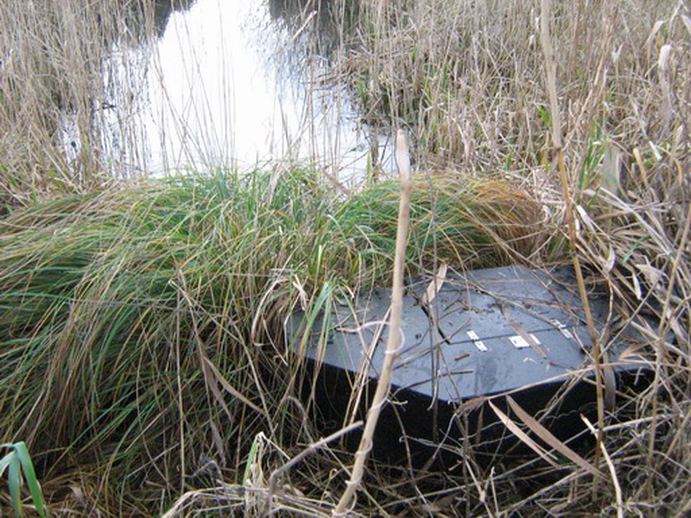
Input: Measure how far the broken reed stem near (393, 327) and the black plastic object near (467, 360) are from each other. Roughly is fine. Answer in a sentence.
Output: The direct distance between the broken reed stem near (393, 327) and the black plastic object near (467, 360) works out to 2 ft.
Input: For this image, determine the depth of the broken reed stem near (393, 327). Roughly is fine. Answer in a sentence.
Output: The image puts the broken reed stem near (393, 327) at a depth of 3 ft.
